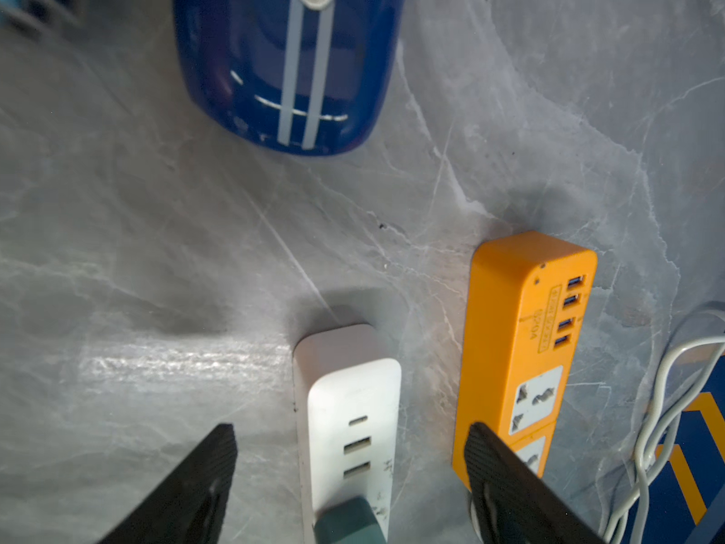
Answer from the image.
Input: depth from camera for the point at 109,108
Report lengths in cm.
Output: The camera is 8.1 cm from the point at 109,108.
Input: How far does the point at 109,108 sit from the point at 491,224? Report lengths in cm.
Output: Close to 15.5 cm.
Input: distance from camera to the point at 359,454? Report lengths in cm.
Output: It's roughly 13.2 cm from the lens.
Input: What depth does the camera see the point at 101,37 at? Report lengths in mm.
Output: Maybe 76 mm.
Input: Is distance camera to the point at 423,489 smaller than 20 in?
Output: yep
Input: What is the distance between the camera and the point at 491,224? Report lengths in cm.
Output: Its depth is about 15.5 cm.
